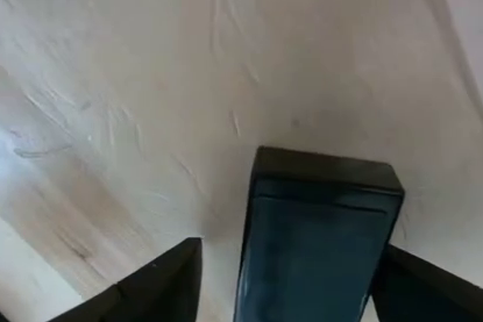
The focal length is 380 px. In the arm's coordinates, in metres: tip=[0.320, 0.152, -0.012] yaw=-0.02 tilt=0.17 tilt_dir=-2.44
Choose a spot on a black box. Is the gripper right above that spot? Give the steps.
Black box: pixel (317, 258)
Going straight down, the gripper lands at: (287, 255)
Offset right in the picture ~ 0.007 m
Offset up in the picture ~ 0.013 m
Picture right, in the arm's axes = (cos(yaw), sin(yaw)) = (cos(-0.02), sin(-0.02)) = (1.000, -0.020)
Picture up, in the arm's axes = (-sin(yaw), cos(yaw)) = (0.020, 1.000)
Move = offset right * picture right + offset up * picture up = 0.007 * (1.000, -0.020) + 0.013 * (0.020, 1.000) = (0.007, 0.013) m
Goal = tip + move = (0.320, 0.152) + (0.007, 0.013) = (0.327, 0.165) m
Distance to move = sqrt(0.007**2 + 0.013**2) = 0.015 m
Lined up (within 0.02 m)? 0.015 < 0.02, so yes
